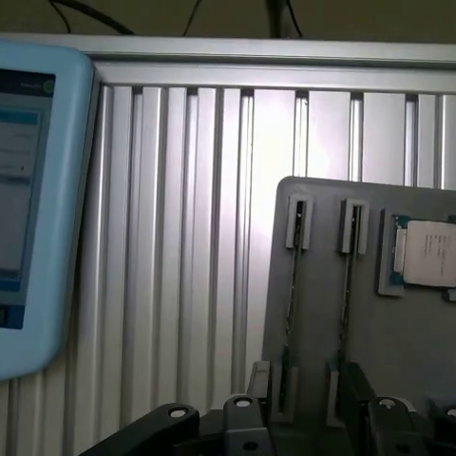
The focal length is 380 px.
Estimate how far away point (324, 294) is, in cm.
25.8
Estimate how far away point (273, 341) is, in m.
0.258
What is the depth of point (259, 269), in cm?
26.5
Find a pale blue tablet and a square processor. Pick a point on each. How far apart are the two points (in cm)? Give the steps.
Pale blue tablet: pixel (36, 90), depth ~ 23.9 cm
Square processor: pixel (431, 249), depth ~ 24.5 cm
Difference across the image ~ 27.7 cm
Depth difference = 24.5 - 23.9 = 0.6 cm
Straight-line distance = sqrt(difference across the image**2 + depth difference**2) = sqrt(27.7**2 + 0.6**2) = 27.7 cm
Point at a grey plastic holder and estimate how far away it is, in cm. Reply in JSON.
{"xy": [423, 346], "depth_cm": 25.6}
